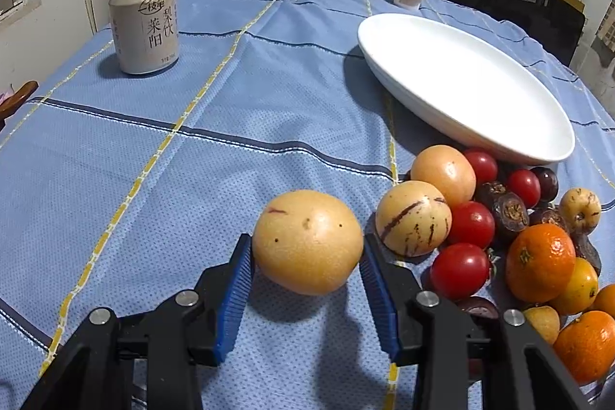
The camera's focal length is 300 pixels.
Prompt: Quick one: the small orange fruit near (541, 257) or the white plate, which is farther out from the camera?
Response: white plate

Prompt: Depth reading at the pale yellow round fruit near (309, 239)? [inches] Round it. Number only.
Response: 4

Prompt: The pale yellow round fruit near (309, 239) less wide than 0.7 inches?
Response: no

